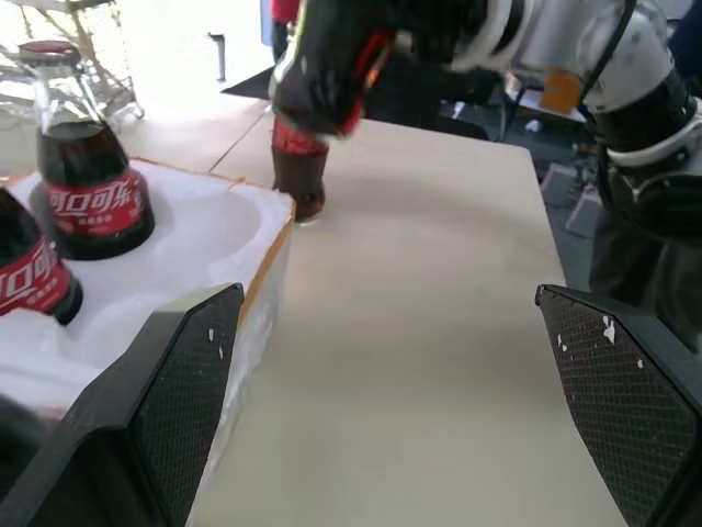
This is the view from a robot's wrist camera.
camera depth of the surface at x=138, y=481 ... 5.9 centimetres
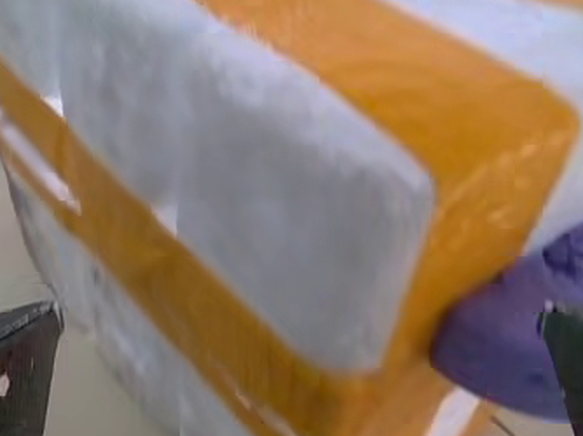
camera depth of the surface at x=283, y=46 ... 15.1 centimetres
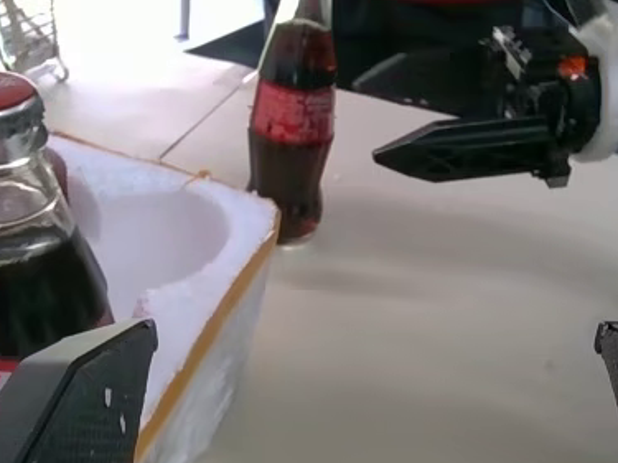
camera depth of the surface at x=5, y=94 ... 16.3 centimetres
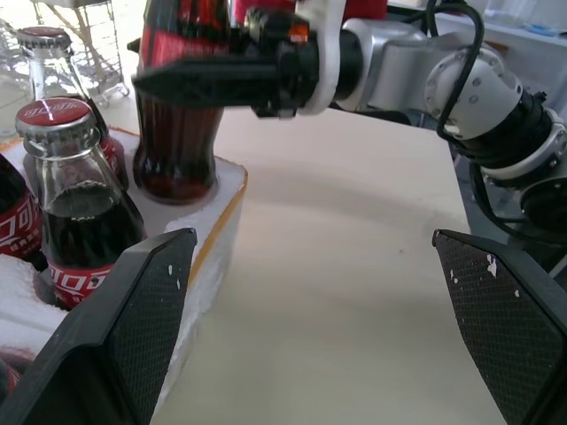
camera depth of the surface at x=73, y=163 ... 14.6 centimetres
